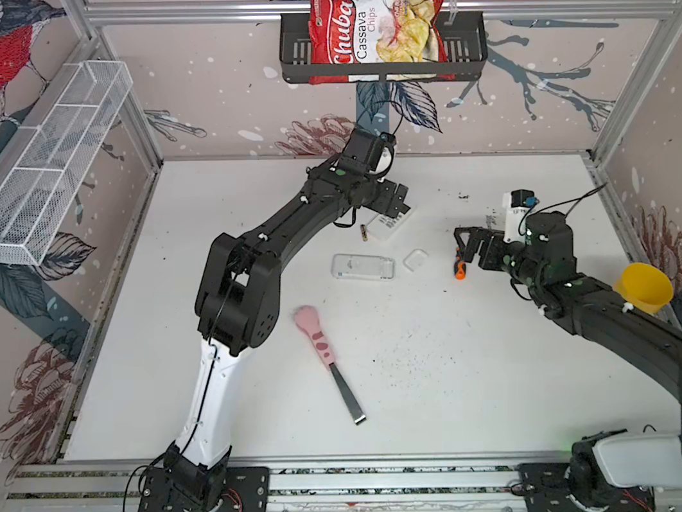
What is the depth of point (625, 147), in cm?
118.1
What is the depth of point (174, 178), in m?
1.24
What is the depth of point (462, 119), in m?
1.21
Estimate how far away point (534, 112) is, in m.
1.20
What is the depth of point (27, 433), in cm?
80.1
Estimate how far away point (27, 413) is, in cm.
80.3
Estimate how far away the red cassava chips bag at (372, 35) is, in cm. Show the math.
Edges: (307, 35), (438, 35)
Actual size ≈ 25.0 cm
Size in pixels = 438 − 307 = 131 px
Focal length ≈ 470 px
Depth = focal length × actual size / size in pixels = 470 × 25.0 / 131 = 89.7 cm
